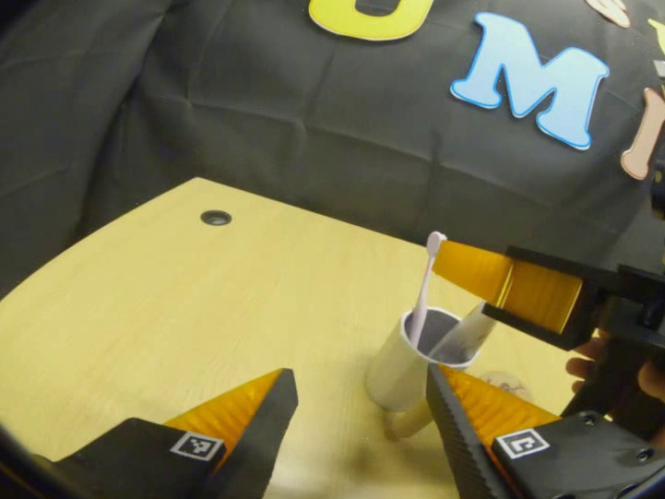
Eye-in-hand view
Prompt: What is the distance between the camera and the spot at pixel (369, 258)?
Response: Estimated at 557 millimetres.

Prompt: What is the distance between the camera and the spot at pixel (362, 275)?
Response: Estimated at 498 millimetres.

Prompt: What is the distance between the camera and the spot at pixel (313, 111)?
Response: Estimated at 629 millimetres.

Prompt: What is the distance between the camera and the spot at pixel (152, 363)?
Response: Estimated at 240 millimetres.

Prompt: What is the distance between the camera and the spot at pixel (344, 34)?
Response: Estimated at 528 millimetres.

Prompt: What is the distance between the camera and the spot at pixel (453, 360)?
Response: Estimated at 228 millimetres.

